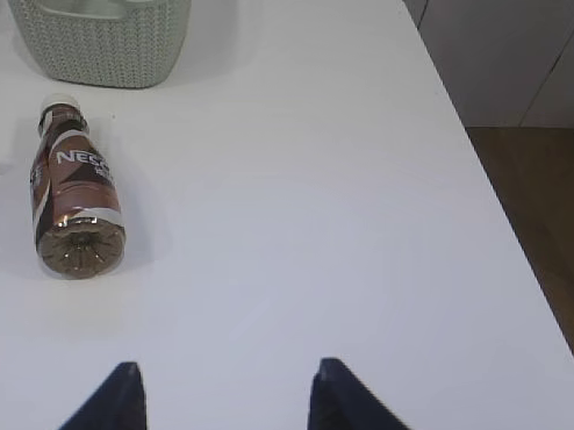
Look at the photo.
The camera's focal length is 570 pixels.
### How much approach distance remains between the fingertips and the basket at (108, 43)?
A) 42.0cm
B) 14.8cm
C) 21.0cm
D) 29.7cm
A) 42.0cm

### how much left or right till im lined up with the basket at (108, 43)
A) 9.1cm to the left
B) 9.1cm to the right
A) 9.1cm to the left

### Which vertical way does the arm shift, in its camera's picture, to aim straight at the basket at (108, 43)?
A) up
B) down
A) up

